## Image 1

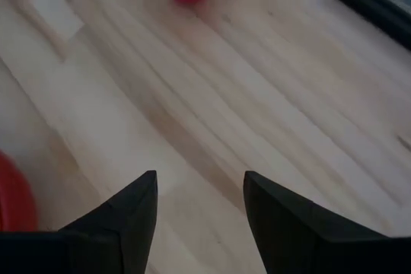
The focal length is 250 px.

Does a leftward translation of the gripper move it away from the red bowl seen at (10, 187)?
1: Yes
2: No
2: No

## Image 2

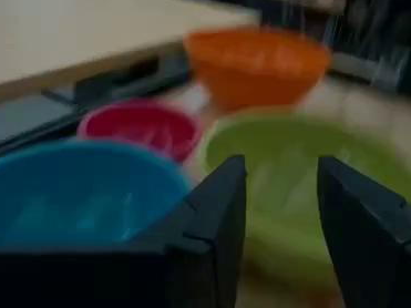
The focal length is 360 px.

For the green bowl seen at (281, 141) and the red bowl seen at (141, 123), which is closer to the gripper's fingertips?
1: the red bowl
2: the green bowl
2: the green bowl

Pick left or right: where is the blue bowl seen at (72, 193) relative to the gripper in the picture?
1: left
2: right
1: left

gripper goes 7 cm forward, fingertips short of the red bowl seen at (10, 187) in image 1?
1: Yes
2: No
1: Yes

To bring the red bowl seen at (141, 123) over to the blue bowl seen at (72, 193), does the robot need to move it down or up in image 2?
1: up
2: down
2: down

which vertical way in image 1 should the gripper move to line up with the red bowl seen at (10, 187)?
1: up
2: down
2: down

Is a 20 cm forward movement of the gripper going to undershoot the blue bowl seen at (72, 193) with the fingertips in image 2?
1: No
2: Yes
1: No

